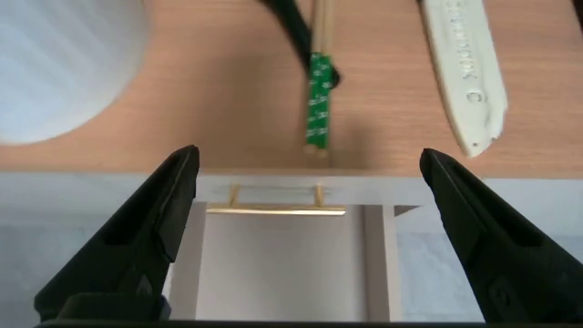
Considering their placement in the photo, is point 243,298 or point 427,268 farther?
point 427,268

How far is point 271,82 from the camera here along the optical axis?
0.764 feet

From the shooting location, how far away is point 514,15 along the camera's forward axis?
25.0 cm

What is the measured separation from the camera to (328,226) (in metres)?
0.568

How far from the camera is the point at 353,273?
21.80 inches

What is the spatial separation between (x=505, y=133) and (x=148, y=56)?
0.279 meters

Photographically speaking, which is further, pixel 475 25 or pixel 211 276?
pixel 211 276

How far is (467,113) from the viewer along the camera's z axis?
21.2cm

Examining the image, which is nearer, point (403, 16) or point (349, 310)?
point (403, 16)

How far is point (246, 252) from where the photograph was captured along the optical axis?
0.577 metres

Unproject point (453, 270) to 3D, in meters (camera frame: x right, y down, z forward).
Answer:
(0.460, 0.299, 0.848)

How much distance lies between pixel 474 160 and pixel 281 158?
132 mm

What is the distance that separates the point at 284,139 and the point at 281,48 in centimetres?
8.3

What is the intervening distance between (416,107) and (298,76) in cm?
9.2

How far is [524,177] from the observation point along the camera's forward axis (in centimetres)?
19.9

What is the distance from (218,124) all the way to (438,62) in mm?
173

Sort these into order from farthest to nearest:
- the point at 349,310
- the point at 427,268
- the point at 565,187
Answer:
the point at 427,268, the point at 349,310, the point at 565,187

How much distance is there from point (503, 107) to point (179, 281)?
1.522 ft

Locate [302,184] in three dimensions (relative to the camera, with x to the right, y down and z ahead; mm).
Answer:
(8, 14, 216)

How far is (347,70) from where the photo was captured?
234 mm

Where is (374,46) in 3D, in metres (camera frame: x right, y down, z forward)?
(0.068, -0.096, 0.242)

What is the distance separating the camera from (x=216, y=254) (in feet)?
1.880

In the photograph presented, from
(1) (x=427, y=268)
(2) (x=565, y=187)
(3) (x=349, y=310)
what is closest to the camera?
(2) (x=565, y=187)
